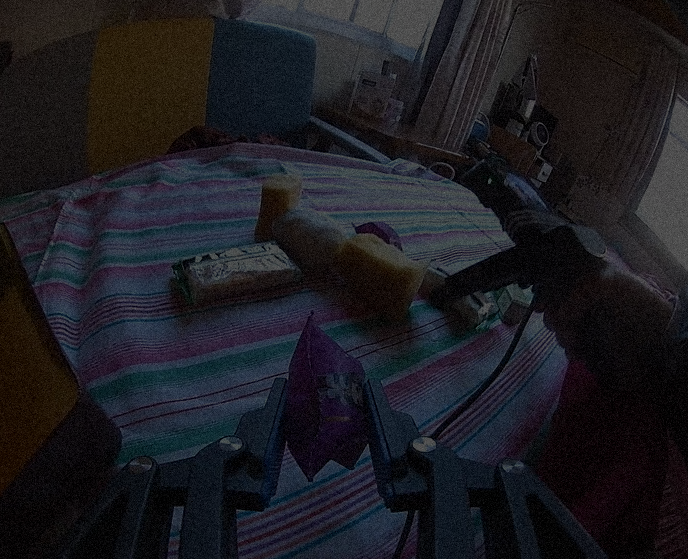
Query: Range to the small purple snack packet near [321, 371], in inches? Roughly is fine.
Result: 4 inches, roughly.
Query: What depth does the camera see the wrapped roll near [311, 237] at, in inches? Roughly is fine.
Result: Maybe 11 inches.
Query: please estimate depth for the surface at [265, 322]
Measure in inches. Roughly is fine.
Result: Estimated at 9 inches.
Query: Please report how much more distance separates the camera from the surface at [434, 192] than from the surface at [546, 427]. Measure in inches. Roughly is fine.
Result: About 17 inches further away.
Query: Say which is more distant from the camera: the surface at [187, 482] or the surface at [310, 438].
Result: The farther one is the surface at [310, 438].
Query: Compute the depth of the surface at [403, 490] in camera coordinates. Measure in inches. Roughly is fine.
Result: The camera is 2 inches from the surface at [403, 490].
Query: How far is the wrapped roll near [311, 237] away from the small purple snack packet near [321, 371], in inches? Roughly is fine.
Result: 8 inches
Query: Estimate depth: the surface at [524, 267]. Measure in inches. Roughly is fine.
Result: Roughly 8 inches from the viewpoint.
